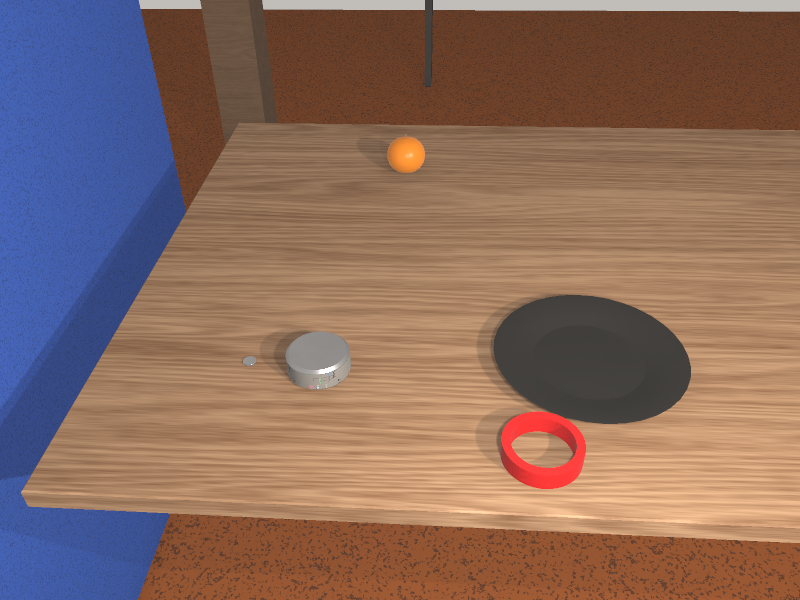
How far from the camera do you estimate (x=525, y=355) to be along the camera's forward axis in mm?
979

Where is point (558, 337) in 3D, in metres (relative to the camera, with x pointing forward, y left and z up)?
(1.013, -0.223, -0.053)

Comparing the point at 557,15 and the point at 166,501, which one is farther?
the point at 557,15

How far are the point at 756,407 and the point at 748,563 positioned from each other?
2.980ft

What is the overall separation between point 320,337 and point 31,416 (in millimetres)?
524

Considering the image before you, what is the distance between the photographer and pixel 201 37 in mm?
4669

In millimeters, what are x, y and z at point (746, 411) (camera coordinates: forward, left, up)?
(901, -434, -140)

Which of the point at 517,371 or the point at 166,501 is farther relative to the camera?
the point at 517,371

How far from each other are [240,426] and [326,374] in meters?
0.124

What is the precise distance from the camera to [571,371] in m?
0.957

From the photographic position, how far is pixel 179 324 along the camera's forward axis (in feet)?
3.459

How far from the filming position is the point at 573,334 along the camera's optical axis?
101.7 centimetres

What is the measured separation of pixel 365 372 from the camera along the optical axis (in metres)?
0.967

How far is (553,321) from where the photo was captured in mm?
1035

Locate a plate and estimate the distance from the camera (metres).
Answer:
[592,359], 0.975 metres

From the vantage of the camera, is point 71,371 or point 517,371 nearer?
point 517,371

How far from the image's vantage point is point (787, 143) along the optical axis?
4.927 ft

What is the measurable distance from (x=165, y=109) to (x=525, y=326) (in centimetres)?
321.6
